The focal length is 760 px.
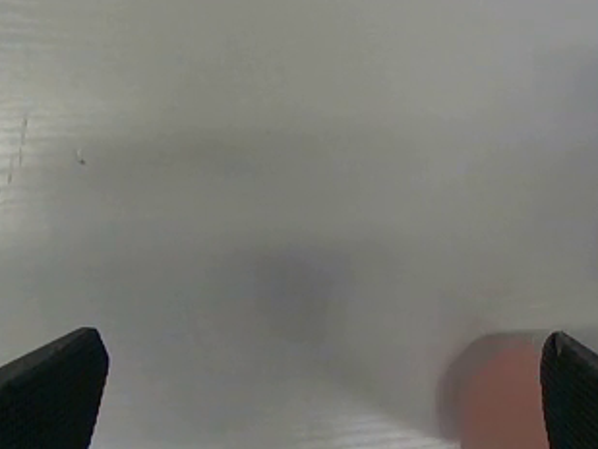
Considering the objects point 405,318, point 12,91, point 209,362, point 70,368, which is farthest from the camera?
point 405,318

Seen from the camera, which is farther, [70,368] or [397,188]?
[397,188]

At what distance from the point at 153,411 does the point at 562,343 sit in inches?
7.47

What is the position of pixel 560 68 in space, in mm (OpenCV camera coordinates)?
(116, -69, 333)

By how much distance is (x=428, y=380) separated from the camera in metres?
0.32

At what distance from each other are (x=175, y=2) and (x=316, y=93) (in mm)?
62

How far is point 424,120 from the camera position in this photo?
0.31 metres

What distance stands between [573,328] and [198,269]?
0.17 meters

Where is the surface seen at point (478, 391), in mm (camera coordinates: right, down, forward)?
(75, 70, 311)

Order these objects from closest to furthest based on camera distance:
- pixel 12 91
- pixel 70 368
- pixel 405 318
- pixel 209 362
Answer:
pixel 70 368, pixel 12 91, pixel 209 362, pixel 405 318

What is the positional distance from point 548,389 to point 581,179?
0.23m

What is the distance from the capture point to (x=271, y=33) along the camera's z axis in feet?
0.96

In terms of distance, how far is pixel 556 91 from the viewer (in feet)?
1.09

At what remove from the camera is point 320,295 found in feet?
1.00

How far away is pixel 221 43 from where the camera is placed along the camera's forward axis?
288mm

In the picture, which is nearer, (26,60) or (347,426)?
(26,60)

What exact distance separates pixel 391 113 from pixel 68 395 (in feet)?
0.68

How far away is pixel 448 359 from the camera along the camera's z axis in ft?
1.06

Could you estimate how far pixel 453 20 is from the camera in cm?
31.6

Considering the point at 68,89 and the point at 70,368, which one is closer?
the point at 70,368

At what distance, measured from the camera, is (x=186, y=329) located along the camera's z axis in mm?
289

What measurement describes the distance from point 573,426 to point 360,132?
20.0cm

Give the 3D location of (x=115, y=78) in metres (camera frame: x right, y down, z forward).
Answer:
(-0.065, -0.052, 0.278)
